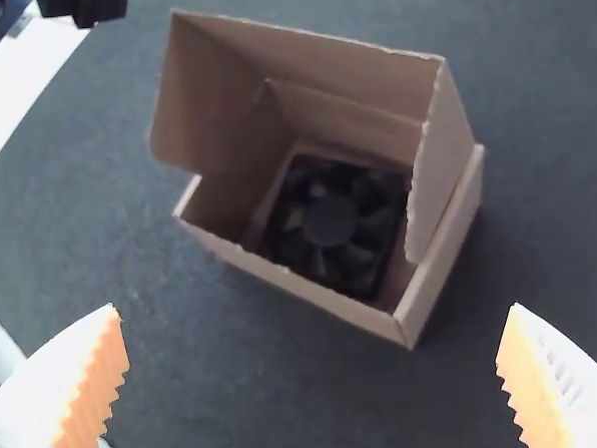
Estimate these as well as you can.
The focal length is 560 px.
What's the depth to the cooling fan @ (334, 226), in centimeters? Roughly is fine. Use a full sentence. The estimated depth of the cooling fan @ (334, 226) from the camera is 40 cm.
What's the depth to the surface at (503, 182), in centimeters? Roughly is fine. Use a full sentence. The estimated depth of the surface at (503, 182) from the camera is 41 cm.
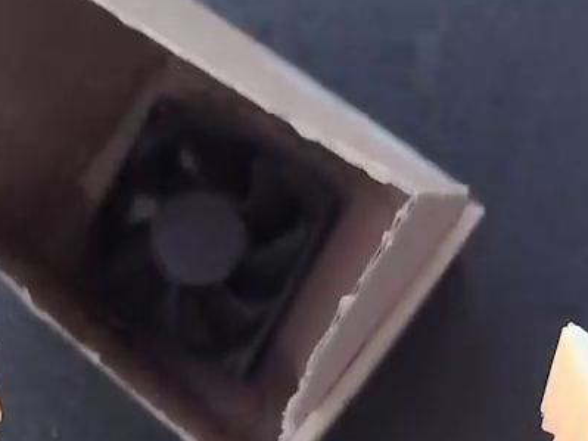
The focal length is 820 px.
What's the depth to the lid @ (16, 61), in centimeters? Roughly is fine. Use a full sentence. The estimated depth of the lid @ (16, 61) from the camera is 29 cm.
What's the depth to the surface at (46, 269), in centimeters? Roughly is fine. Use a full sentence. The estimated depth of the surface at (46, 269) from the camera is 36 cm.
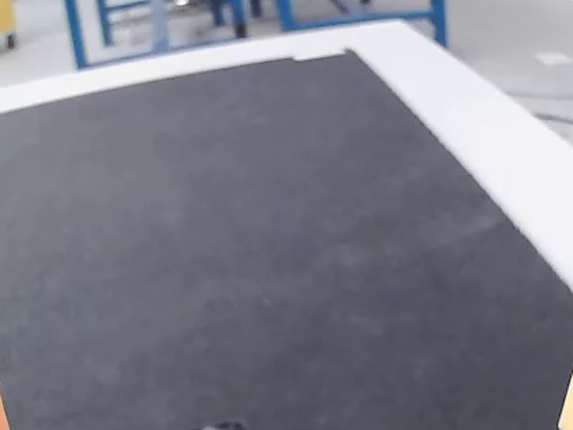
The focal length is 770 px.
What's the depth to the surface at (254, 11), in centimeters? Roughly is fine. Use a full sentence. The estimated depth of the surface at (254, 11) from the camera is 377 cm.
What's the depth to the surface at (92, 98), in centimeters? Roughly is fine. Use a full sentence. The estimated depth of the surface at (92, 98) from the camera is 92 cm.
